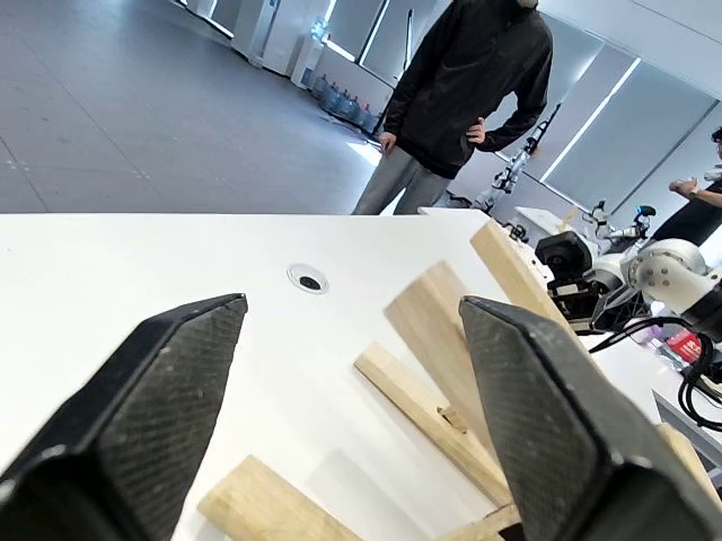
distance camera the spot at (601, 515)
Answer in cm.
6.9 centimeters.
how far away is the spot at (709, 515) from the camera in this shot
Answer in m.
0.065 meters.
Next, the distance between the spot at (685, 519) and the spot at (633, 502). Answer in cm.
1.0 centimeters.
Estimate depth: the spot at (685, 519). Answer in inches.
2.6 inches.
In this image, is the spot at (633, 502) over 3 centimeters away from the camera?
Yes.
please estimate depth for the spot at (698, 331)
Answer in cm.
35.1 centimeters.
